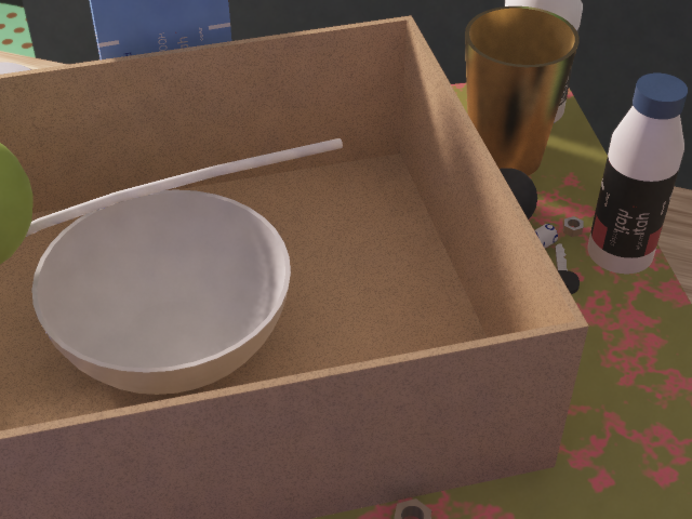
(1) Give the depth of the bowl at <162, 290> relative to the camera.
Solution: 70.3 cm.
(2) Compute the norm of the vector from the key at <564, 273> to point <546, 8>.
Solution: 20.0 cm.
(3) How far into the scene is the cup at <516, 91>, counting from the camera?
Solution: 73.4 cm.
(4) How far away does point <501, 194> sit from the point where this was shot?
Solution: 61.0 cm.
